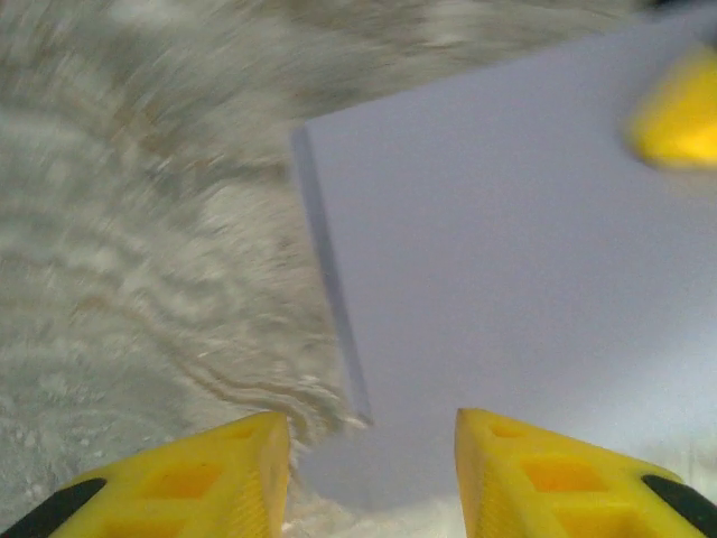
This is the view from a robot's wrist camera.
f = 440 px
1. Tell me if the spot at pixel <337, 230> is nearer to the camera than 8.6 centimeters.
No
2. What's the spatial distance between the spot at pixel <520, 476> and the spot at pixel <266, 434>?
Straight line: 4.3 centimeters.
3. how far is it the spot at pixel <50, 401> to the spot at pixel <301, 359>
I get 10.1 centimeters.
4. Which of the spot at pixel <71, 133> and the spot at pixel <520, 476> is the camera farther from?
The farther one is the spot at pixel <71, 133>.
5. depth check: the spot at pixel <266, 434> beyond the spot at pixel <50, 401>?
No
